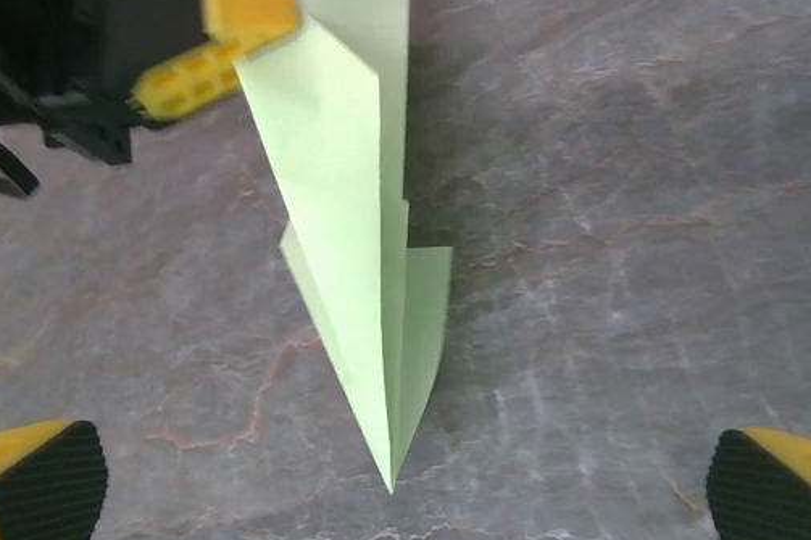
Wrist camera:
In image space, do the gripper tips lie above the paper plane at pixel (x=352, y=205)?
No.
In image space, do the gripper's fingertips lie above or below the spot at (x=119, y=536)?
The gripper's fingertips appear above the spot at (x=119, y=536) in the image.
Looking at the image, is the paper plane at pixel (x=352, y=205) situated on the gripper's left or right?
The paper plane at pixel (x=352, y=205)? left.
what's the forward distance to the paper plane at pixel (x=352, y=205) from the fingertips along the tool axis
123 mm forward.
